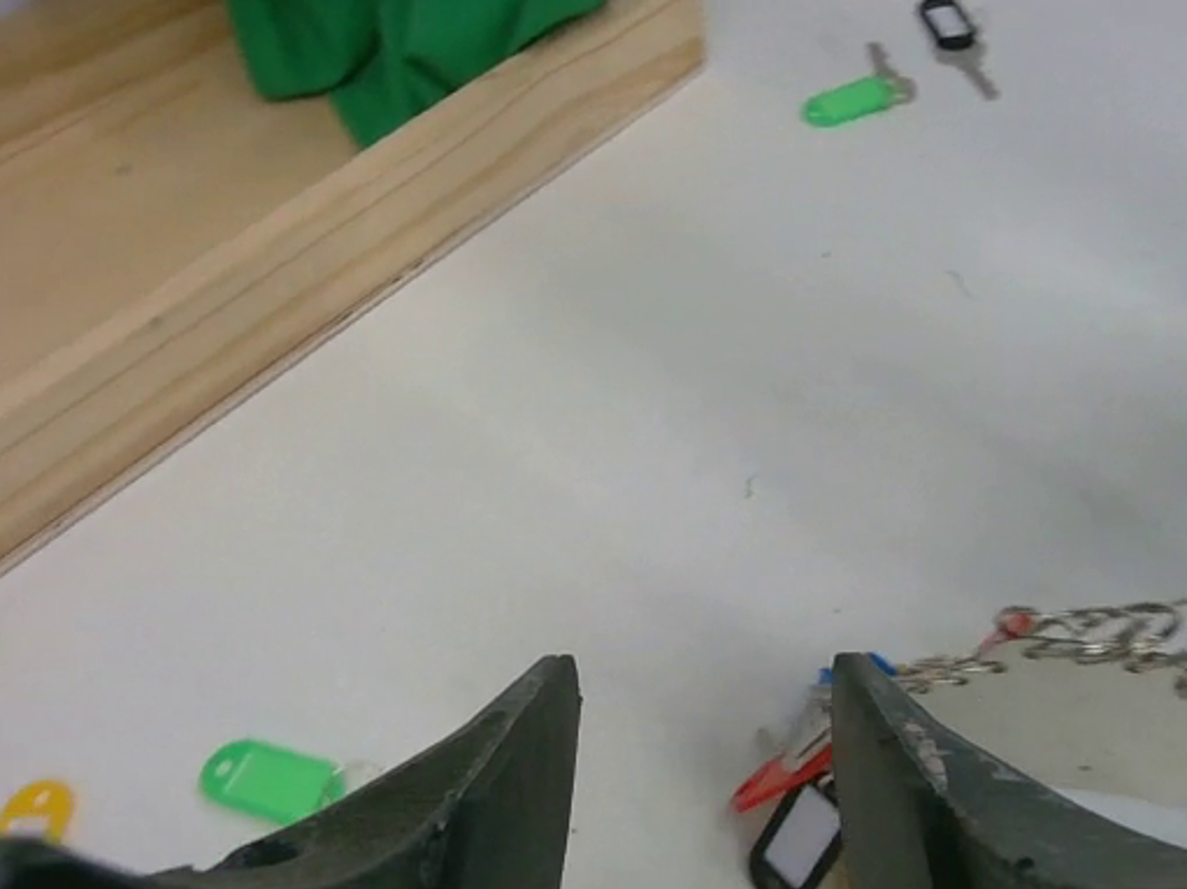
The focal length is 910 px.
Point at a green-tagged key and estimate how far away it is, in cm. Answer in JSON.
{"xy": [275, 783], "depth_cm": 28.1}
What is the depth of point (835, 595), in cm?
31.4
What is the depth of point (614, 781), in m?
0.284
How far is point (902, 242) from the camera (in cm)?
39.8
